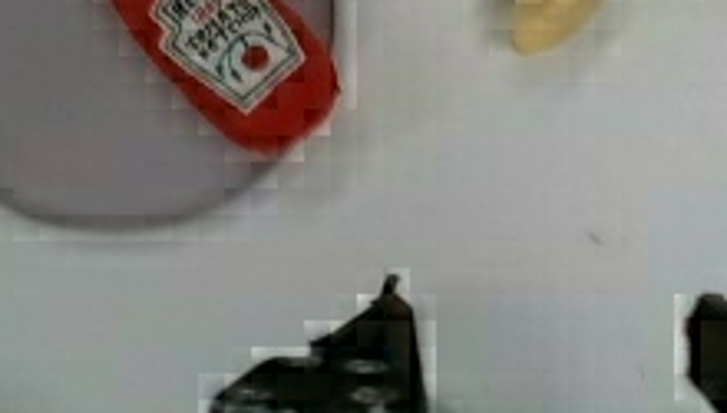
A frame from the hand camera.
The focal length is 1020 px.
Give me the depth of the spot at (312, 90). A rough figure will do. Tell me briefly.
The camera is 517 millimetres from the spot at (312, 90).
Give me the depth of the spot at (394, 57). A rough figure will do. Tell me briefly.
The camera is 568 millimetres from the spot at (394, 57).
Give me the depth of the spot at (517, 117). A rough figure will do. Tell me briefly.
The camera is 575 millimetres from the spot at (517, 117).
Give me the depth of the spot at (454, 404). A rough figure will do. Tell me briefly.
The camera is 570 millimetres from the spot at (454, 404).
Give me the depth of the spot at (546, 219). A rough figure will do. Tell me briefly.
The camera is 576 millimetres from the spot at (546, 219).
Give me the depth of the spot at (632, 272). A rough figure will do. Tell me briefly.
The camera is 575 millimetres from the spot at (632, 272).
